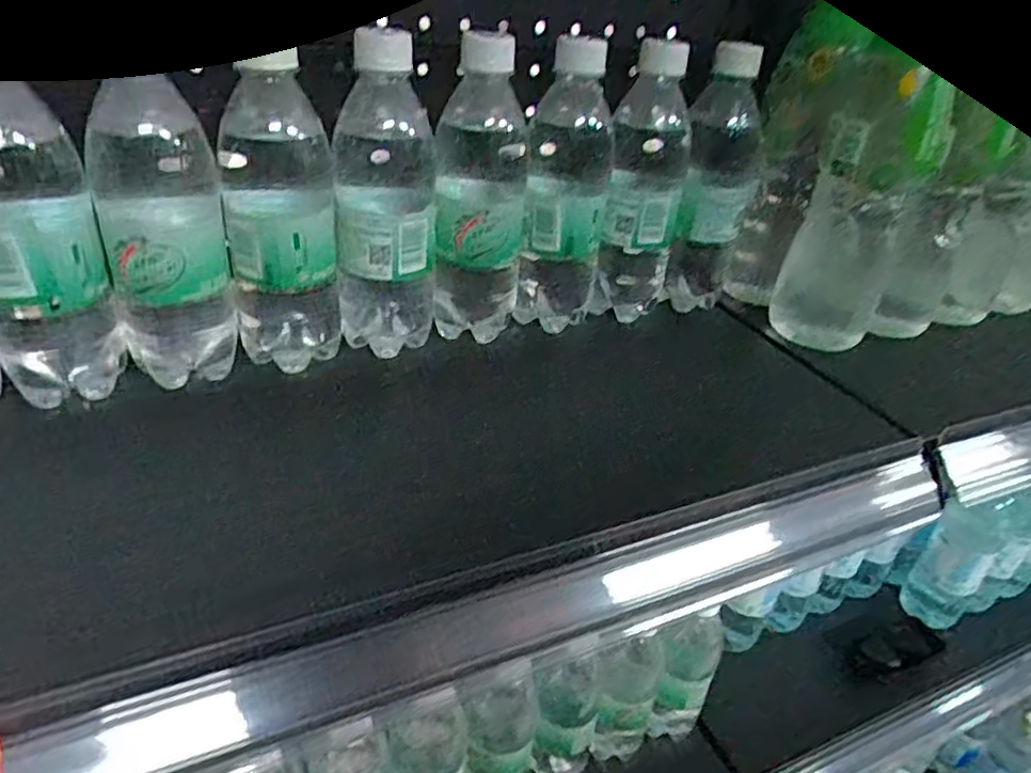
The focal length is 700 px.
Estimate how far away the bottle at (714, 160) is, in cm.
51.8
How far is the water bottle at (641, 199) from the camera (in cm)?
49.6
